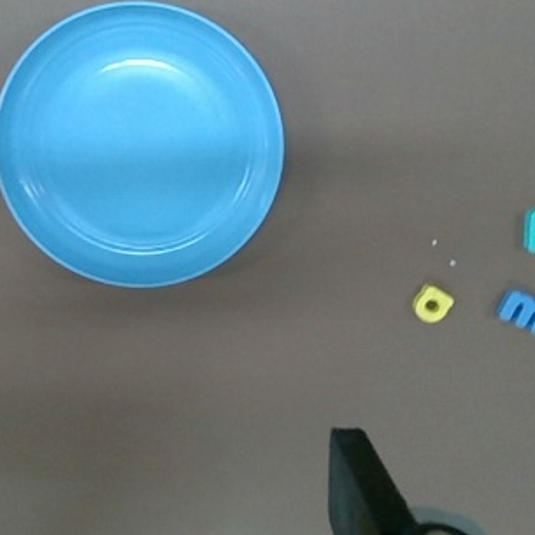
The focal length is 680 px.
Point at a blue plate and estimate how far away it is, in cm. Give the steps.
Location: (137, 146)
Endpoints: (137, 2), (137, 286)
Size in the image = 286 − 2 = 284 px
Physical size ≈ 19.6 cm
Depth = focal length × physical size ÷ size in the image = 680 × 19.6 ÷ 284 = 46.9 cm
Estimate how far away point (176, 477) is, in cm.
54.7
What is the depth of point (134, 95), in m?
0.471
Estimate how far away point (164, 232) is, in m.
0.491
